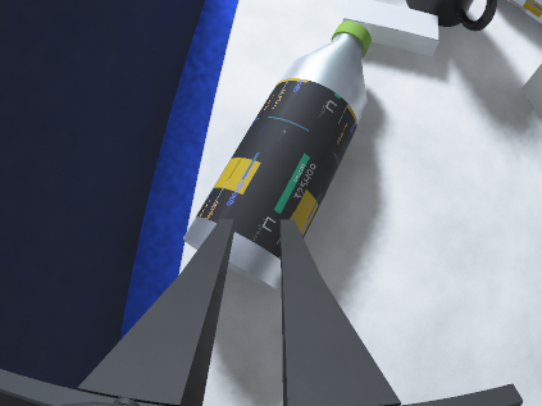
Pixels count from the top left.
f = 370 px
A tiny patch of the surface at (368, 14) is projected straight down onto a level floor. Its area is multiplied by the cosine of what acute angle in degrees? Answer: ~0°
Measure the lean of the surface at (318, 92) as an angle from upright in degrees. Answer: ~84°
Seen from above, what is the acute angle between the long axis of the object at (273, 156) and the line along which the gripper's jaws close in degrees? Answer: ~63°
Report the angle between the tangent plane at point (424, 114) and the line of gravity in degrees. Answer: ~90°
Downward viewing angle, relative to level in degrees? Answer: ~72°
